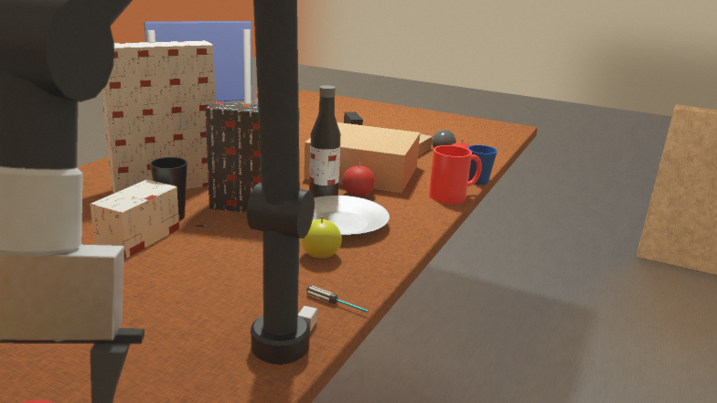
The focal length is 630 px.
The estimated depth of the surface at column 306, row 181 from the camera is 1.38m.
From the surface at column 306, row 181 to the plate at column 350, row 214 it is 0.20m.
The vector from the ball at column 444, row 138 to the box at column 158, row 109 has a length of 0.71m.
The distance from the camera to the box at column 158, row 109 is 1.21m.
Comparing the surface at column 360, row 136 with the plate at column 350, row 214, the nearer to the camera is the plate at column 350, row 214.
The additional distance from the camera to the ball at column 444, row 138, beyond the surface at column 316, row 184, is 0.33m.
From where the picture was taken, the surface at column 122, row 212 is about 0.98m away.
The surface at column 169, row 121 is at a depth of 1.23m.
